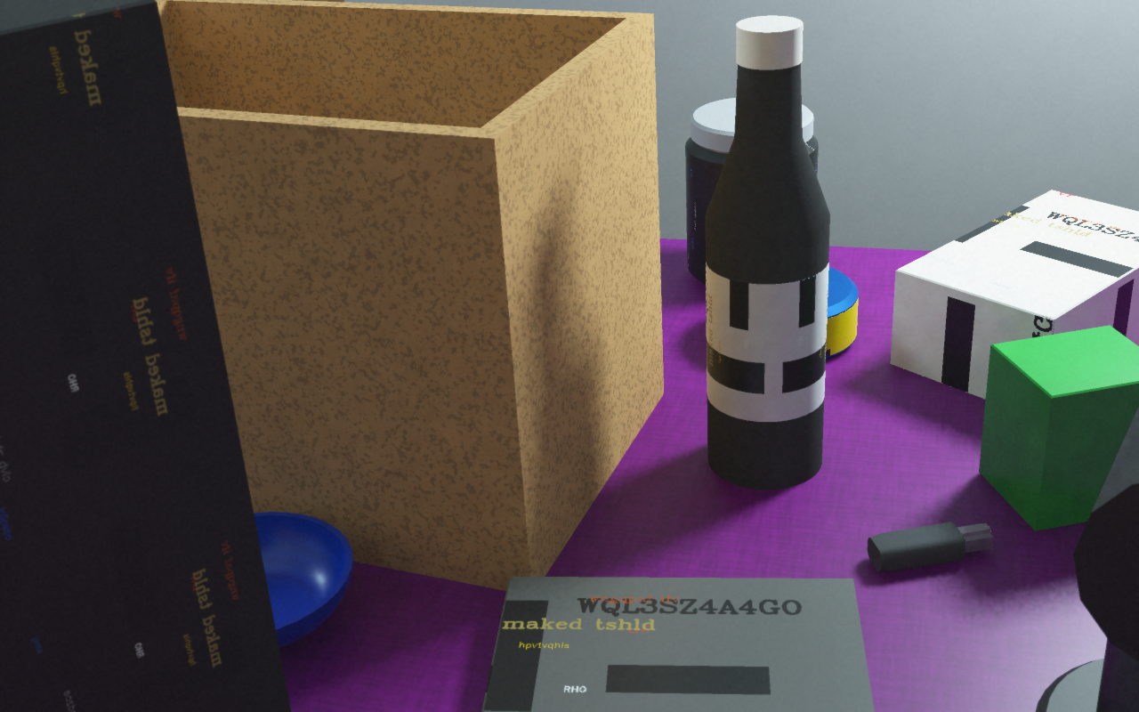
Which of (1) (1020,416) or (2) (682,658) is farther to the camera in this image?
(1) (1020,416)

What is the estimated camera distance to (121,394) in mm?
396

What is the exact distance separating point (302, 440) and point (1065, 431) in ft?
1.16

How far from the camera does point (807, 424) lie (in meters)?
0.70

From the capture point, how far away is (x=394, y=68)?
76.3 centimetres

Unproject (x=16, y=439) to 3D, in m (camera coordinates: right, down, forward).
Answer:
(-0.150, 0.023, 0.379)

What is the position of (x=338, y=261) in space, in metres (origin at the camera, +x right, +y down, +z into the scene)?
(-0.099, -0.041, 0.597)

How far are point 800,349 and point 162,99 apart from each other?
380 millimetres

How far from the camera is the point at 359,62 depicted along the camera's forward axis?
769 mm

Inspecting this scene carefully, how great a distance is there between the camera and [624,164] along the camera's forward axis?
69.2cm

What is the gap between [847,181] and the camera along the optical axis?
124.7cm

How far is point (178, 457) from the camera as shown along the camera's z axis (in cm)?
41.5

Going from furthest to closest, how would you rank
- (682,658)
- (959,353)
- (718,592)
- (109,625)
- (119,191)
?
(959,353)
(718,592)
(682,658)
(109,625)
(119,191)

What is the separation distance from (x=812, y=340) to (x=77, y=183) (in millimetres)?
401

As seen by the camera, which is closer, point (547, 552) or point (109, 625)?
point (109, 625)

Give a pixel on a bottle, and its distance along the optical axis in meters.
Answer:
[767, 275], 0.656 meters

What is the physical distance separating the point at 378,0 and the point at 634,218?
0.65m

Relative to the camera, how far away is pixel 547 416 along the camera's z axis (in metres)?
0.63
